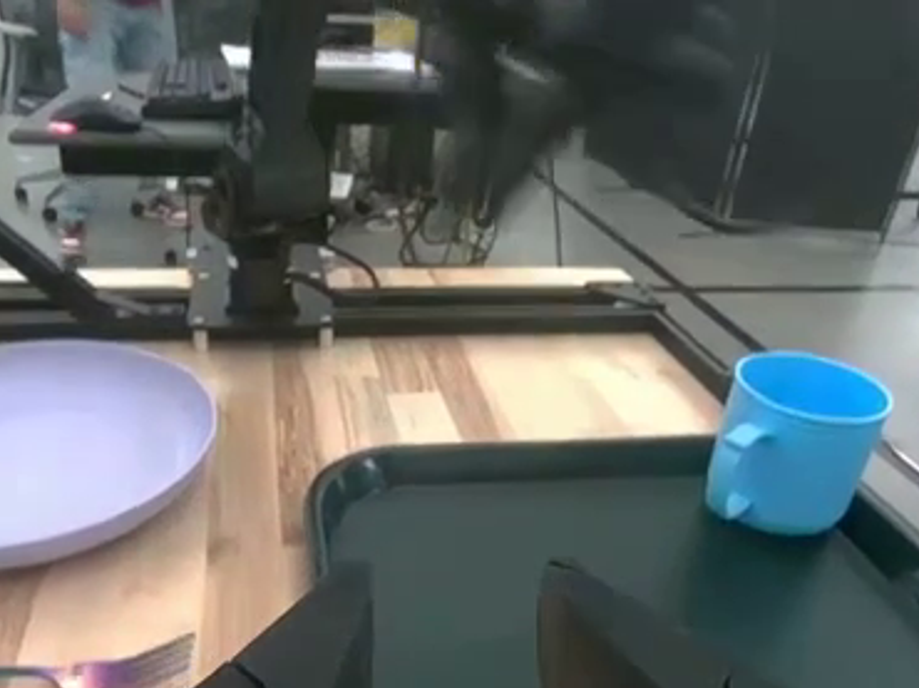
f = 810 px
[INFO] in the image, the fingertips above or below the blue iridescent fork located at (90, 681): Above.
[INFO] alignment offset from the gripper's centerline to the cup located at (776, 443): 217 millimeters right, then 102 millimeters down.
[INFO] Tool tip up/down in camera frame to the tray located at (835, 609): Down.
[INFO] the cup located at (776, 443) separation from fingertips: 416 millimeters.
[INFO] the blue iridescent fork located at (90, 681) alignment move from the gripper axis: 146 millimeters left, then 176 millimeters down.
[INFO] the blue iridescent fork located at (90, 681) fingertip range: 315 millimeters.
